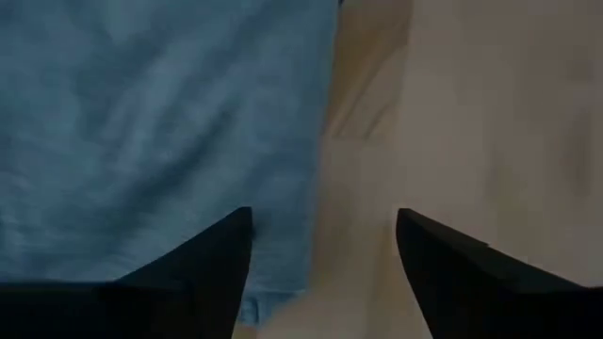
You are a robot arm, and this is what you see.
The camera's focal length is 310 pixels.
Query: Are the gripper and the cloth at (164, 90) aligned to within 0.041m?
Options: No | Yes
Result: No
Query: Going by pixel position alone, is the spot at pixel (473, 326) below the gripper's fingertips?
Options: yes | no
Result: yes
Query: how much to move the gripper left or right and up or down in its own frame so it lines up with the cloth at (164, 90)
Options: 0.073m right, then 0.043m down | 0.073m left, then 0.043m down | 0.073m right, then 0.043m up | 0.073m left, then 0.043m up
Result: 0.073m left, then 0.043m up
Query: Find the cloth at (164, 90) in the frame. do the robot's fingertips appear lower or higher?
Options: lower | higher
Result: lower
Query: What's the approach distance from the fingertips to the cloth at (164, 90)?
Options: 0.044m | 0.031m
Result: 0.044m
